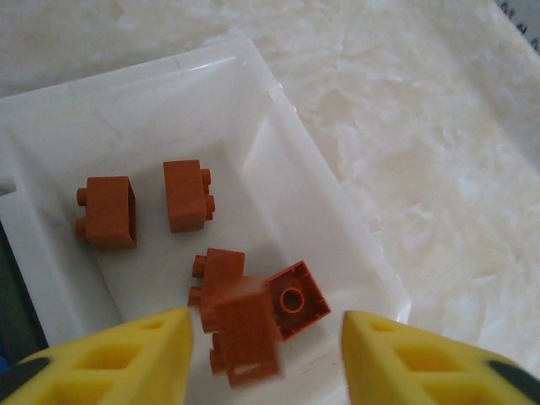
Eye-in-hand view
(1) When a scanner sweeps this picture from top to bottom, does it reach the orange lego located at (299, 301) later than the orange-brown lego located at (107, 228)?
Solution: yes
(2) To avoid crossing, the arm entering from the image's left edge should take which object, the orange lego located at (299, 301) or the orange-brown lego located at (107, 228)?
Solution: the orange-brown lego
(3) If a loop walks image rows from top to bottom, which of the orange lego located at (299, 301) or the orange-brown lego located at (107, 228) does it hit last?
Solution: the orange lego
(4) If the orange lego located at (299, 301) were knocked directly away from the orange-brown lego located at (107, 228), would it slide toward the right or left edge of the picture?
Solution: right
